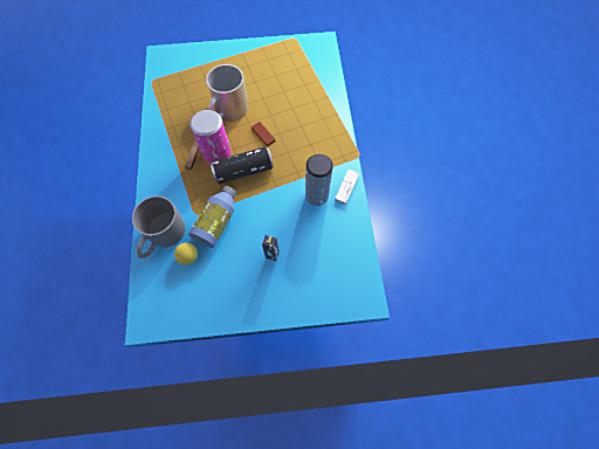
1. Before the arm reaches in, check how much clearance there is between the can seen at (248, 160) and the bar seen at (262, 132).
1.0 inches
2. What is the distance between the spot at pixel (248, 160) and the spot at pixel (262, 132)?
4.6 inches
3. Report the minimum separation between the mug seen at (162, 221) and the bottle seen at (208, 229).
0.8 inches
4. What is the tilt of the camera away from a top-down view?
23°
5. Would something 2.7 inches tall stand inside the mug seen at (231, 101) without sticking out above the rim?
yep
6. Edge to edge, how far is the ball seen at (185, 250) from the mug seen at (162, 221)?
0.7 inches
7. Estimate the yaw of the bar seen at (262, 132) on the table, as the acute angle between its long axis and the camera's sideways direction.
53°
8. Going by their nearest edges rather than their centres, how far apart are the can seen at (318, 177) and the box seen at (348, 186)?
0.6 inches
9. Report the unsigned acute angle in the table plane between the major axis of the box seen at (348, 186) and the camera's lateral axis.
66°
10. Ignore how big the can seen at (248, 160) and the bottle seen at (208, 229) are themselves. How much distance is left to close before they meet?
0.7 inches
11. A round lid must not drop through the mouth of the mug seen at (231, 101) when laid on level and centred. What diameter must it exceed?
3.1 inches
